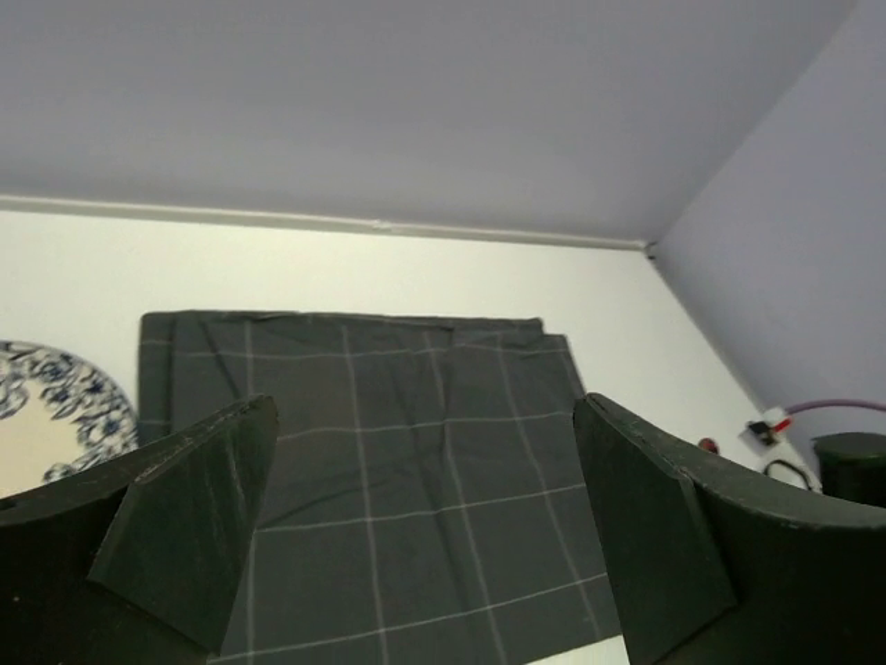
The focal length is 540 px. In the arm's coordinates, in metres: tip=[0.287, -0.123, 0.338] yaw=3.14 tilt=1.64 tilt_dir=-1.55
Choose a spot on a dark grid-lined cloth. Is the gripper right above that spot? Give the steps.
Dark grid-lined cloth: pixel (425, 534)
Going straight down, the gripper lands: below the picture
Offset right in the picture ≈ 0.107 m
Offset up in the picture ≈ 0.111 m
Picture right, in the arm's axes = (cos(yaw), sin(yaw)) = (cos(3.14), sin(3.14)) = (-1.000, 0.002)
Picture up, in the arm's axes = (-sin(yaw), cos(yaw)) = (-0.002, -1.000)
Move = offset right * picture right + offset up * picture up = 0.107 * (-1.000, 0.002) + 0.111 * (-0.002, -1.000) = (-0.107, -0.111) m
Target = tip + move = (0.287, -0.123) + (-0.107, -0.111) = (0.180, -0.234) m
Length of the move = sqrt((-0.107)^2 + (-0.111)^2) = 0.154 m
Lined up (within 0.02 m)? 0.154 >= 0.02, so no
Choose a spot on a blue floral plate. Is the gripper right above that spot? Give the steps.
Blue floral plate: pixel (69, 419)
Going straight down, the gripper lands: below the picture
Offset right in the picture ≈ -0.196 m
Offset up in the picture ≈ 0.156 m
Picture right, in the arm's axes = (cos(yaw), sin(yaw)) = (cos(3.14), sin(3.14)) = (-1.000, 0.002)
Picture up, in the arm's axes = (-sin(yaw), cos(yaw)) = (-0.002, -1.000)
Move = offset right * picture right + offset up * picture up = -0.196 * (-1.000, 0.002) + 0.156 * (-0.002, -1.000) = (0.196, -0.156) m
Target = tip + move = (0.287, -0.123) + (0.196, -0.156) = (0.483, -0.279) m
Length of the move = sqrt(0.196^2 + (-0.156)^2) = 0.251 m
Lined up (within 0.02 m)? 0.251 >= 0.02, so no
